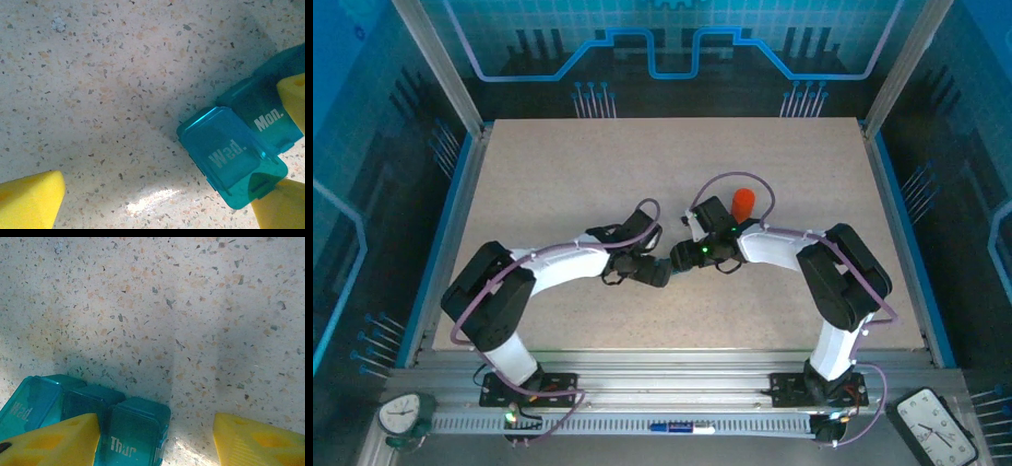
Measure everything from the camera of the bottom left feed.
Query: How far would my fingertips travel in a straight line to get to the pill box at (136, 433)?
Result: 0.011 meters
